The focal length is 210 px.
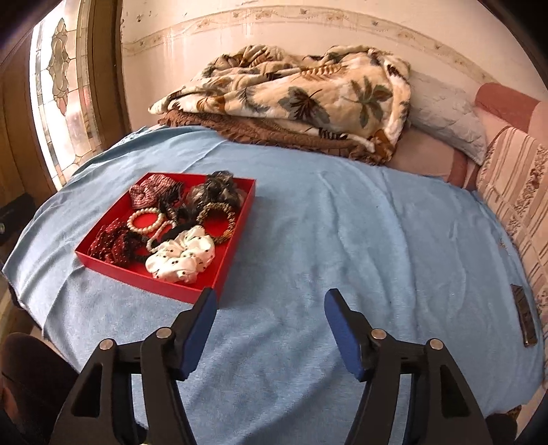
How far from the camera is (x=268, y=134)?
56.9 centimetres

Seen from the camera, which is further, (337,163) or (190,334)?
(337,163)

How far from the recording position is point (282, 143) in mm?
588

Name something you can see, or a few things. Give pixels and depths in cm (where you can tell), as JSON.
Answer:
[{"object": "red checked scrunchie", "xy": [151, 192], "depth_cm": 32.7}, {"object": "grey scrunchie", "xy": [216, 190], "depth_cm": 30.5}, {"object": "striped cushion", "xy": [514, 192]}, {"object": "blue cloth", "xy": [343, 240], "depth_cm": 31.6}, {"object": "folded leaf-print blanket", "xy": [301, 96], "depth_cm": 47.5}, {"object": "dark red dotted bow", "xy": [110, 245], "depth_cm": 23.4}]

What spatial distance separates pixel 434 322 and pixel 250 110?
0.648 metres

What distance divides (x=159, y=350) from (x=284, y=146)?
622mm

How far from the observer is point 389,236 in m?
0.324

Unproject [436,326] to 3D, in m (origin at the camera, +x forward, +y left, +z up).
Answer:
(0.197, -0.222, -0.120)

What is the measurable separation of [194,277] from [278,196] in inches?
9.22

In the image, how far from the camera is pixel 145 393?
4.2 cm

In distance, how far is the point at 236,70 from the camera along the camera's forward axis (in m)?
0.639

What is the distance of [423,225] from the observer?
13.78 inches

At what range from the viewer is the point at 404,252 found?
0.294 meters

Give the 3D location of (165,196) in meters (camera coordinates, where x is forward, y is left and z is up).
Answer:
(0.312, 0.173, 0.066)

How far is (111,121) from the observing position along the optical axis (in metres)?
0.801

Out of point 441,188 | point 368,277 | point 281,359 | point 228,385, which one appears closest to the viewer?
point 228,385

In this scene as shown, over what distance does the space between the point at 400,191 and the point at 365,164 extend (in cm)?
14.7

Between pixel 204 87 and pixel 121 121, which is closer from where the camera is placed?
pixel 204 87
